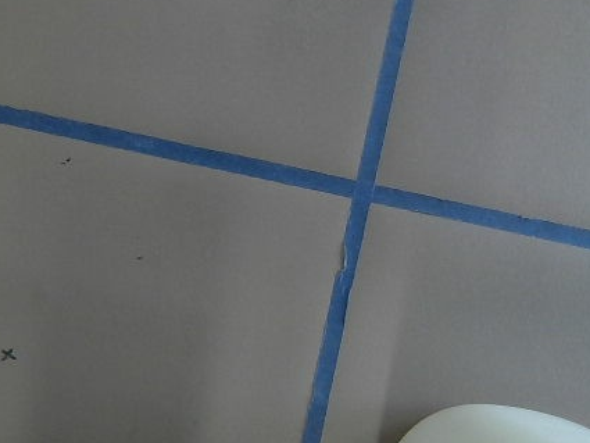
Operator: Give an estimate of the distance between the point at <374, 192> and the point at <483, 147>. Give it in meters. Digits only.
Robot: 0.065
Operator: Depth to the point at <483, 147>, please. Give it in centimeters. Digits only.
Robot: 35.4
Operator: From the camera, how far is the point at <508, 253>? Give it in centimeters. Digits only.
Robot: 35.2
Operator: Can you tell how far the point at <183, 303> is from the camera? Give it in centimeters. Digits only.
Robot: 34.0
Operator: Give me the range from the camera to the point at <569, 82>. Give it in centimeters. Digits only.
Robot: 35.8
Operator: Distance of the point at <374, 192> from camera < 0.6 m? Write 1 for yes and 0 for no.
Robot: 1
